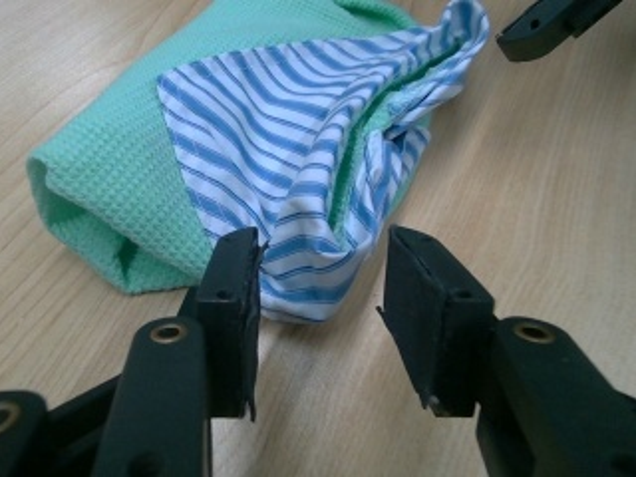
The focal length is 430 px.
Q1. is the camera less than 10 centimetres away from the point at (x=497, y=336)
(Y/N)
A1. Y

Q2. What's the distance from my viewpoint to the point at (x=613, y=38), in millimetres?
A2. 228

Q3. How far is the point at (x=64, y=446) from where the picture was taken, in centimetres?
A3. 6.0

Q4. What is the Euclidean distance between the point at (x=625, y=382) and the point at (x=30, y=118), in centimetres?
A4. 24.3

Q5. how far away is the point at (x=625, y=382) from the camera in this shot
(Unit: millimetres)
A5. 136

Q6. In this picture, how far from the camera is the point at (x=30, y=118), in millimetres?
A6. 180

